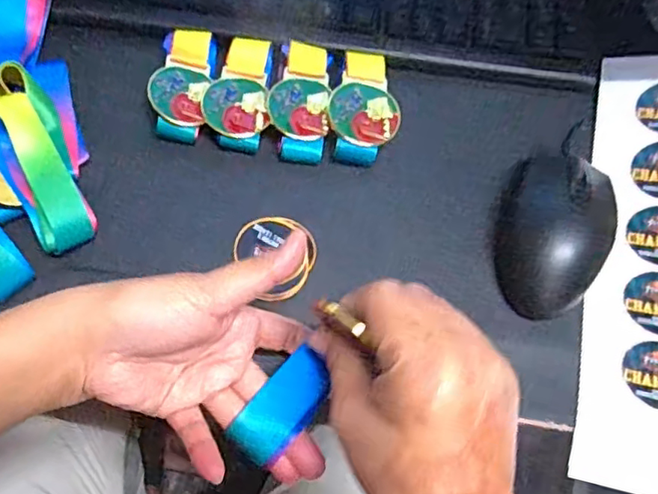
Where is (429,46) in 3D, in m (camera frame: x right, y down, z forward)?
(0.067, -0.141, 0.462)

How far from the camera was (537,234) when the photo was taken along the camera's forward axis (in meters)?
0.392

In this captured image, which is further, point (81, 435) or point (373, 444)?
point (81, 435)

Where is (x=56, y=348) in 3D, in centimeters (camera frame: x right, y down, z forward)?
(-12.7, 4.7, 25.5)

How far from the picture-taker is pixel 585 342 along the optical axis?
381mm

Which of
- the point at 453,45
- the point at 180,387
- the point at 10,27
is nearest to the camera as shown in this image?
the point at 180,387

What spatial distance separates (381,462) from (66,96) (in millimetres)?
322

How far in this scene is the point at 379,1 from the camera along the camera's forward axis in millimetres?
467

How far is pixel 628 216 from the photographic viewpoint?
1.409 feet

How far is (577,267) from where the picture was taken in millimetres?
385

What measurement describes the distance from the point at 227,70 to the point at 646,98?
29.0 cm

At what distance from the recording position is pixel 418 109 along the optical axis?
1.479 feet

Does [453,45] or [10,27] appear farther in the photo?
[453,45]

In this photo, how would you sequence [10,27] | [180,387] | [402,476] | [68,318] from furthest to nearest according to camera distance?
[10,27], [180,387], [68,318], [402,476]

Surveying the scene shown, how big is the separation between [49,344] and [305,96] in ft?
0.804

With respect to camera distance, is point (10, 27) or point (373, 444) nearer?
point (373, 444)

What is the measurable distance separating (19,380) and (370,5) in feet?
1.186

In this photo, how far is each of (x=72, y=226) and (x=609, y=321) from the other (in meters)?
0.333

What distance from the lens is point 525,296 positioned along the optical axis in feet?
1.271

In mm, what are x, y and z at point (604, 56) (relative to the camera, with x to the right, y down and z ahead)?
(191, -132, 482)

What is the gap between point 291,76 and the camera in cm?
42.0

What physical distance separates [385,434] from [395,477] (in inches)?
0.68

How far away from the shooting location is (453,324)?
247 mm
